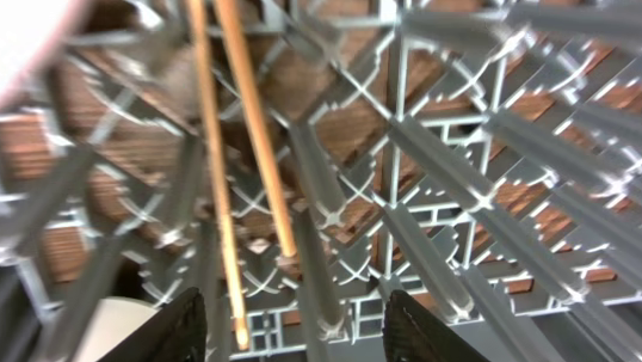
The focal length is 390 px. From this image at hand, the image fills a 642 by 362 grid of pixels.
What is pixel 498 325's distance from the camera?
8.98 inches

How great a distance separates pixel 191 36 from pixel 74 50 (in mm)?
53

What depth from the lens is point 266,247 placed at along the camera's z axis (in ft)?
0.750

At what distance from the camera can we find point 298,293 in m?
0.239

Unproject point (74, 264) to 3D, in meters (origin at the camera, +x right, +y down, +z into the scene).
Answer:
(-0.142, 0.048, 0.213)

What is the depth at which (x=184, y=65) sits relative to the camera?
17.5 cm

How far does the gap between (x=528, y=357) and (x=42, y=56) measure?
0.238 meters

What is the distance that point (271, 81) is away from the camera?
187mm

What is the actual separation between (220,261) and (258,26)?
4.95 inches

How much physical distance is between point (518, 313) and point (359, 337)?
117mm

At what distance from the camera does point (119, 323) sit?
189 millimetres

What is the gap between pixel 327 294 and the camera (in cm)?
16.3

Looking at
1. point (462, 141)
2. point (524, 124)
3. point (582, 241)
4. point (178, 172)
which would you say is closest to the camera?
point (178, 172)

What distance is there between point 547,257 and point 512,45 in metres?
0.117

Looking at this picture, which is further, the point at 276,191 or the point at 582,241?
the point at 582,241

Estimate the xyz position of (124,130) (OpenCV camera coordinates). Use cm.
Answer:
(-9.7, -2.5, 18.4)

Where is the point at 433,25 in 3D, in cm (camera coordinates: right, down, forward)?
(4.3, -5.9, 14.9)

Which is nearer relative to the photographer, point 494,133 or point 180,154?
point 180,154

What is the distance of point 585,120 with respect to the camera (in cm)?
21.8

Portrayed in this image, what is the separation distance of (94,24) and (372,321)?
9.29 inches

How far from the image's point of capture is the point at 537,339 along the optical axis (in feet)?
0.895

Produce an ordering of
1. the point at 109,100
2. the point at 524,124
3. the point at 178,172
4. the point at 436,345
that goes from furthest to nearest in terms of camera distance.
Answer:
the point at 524,124 → the point at 109,100 → the point at 178,172 → the point at 436,345

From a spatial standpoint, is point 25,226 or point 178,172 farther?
point 178,172
